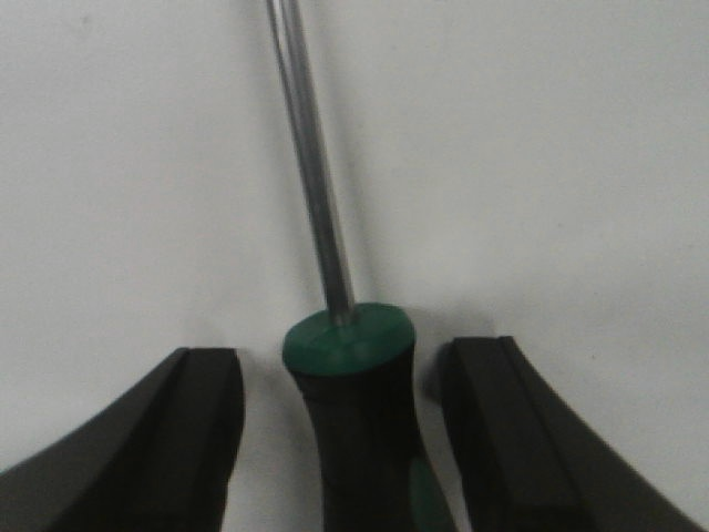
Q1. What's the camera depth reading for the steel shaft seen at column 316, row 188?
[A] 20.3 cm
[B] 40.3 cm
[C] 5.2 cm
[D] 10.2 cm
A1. [D] 10.2 cm

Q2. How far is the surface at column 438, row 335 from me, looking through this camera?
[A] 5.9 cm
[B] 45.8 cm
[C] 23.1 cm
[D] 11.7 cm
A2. [D] 11.7 cm

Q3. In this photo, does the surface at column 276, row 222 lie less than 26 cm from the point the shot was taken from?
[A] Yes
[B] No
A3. [A] Yes

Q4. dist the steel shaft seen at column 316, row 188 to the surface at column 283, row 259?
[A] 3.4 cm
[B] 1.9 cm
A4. [B] 1.9 cm

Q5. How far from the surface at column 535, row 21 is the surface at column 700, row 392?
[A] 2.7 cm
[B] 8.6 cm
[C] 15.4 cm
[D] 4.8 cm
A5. [B] 8.6 cm

